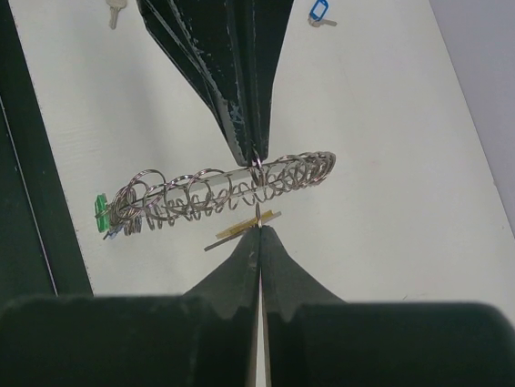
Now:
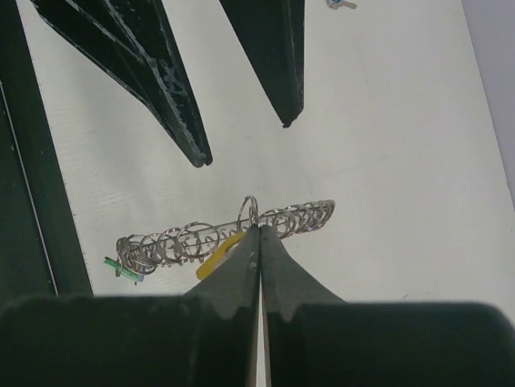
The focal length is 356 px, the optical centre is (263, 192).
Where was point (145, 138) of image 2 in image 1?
[142, 155]
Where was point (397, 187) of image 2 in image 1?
[388, 191]
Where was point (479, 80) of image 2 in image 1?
[458, 87]
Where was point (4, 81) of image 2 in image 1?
[6, 106]
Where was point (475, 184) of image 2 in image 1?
[463, 185]
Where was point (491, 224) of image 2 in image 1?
[483, 223]
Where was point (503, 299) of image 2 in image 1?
[501, 296]
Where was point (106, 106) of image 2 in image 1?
[104, 125]
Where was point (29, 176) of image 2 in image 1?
[32, 195]
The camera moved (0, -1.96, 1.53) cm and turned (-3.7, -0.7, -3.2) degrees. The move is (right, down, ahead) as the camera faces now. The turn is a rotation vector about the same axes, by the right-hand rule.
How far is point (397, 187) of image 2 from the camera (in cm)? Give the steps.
Same point in image 1: (388, 191)
Lens distortion: small
Without the rotation = (388, 191) rotated by (3.7, 0.7, 3.2) degrees = (394, 175)
Disparity in y = 175 - 187 = -12 px
Pixels from centre = 175 - 192 = -17 px
Depth = (focal length * move down - pixels from centre * move ahead) / disparity = (356 * (-1.96) - (-17) * 1.53) / (-12) = (-697.76 - (-26.01)) / (-12) = -671.75 / (-12) = 56.0 cm
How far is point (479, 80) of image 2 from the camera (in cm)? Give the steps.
Same point in image 1: (458, 87)
Lens distortion: small
Without the rotation = (458, 87) rotated by (3.7, 0.7, 3.2) degrees = (474, 72)
Disparity in y = 72 - 80 = -8 px, too small to triangulate
Depth: about 64.4 cm
